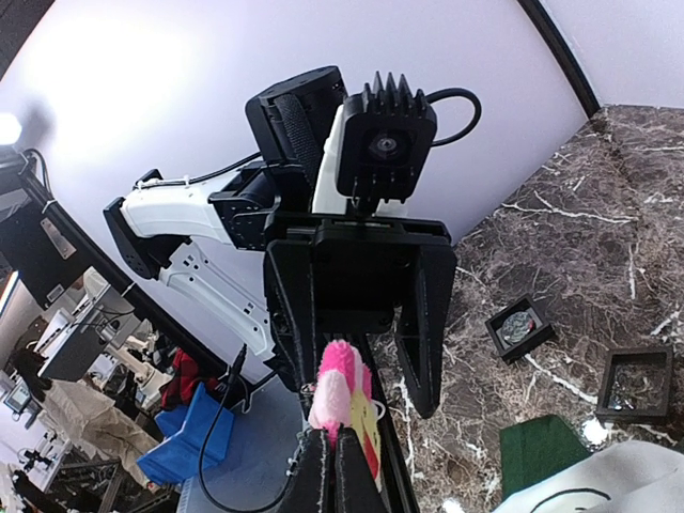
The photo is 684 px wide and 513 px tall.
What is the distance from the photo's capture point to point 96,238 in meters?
0.650

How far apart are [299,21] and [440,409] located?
25.53 inches

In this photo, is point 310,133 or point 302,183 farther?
point 302,183

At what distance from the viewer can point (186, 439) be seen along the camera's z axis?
0.602 m

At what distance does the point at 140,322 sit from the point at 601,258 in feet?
3.142

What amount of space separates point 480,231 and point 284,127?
1.651 feet

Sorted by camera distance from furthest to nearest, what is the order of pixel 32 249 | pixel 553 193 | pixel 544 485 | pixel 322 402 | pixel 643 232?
pixel 32 249
pixel 553 193
pixel 643 232
pixel 544 485
pixel 322 402

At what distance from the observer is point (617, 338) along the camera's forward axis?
292 millimetres

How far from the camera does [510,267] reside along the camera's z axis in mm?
501

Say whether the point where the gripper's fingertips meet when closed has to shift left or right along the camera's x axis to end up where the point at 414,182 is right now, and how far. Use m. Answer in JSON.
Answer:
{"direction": "right", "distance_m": 0.034}

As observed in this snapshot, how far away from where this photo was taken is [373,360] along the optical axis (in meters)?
0.591

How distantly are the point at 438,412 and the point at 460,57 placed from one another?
61.3 centimetres

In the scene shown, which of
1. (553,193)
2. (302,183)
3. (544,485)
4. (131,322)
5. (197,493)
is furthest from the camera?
(131,322)

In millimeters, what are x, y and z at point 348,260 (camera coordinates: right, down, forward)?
(8, 2, 183)

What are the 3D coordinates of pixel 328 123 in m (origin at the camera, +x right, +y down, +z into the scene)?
(-0.002, -0.085, 0.224)

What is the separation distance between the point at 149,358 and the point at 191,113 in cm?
95.5

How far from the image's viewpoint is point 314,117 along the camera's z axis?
0.220 m

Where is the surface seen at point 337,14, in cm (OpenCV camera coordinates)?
(0.9, -43.4, 55.8)

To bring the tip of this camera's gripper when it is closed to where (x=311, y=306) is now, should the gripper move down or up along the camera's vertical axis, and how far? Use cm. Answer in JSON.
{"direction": "up", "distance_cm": 3.0}

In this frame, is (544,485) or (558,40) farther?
(558,40)

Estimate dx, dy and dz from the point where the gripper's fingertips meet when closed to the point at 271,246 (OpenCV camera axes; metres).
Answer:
(-0.030, -0.057, 0.083)

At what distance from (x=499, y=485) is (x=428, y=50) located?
2.233 feet

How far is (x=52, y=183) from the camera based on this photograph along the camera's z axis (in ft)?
1.967

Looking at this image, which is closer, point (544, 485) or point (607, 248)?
point (544, 485)

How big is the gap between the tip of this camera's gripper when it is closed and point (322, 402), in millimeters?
13

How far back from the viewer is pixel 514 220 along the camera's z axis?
57.3cm

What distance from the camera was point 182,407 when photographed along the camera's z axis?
2.285ft
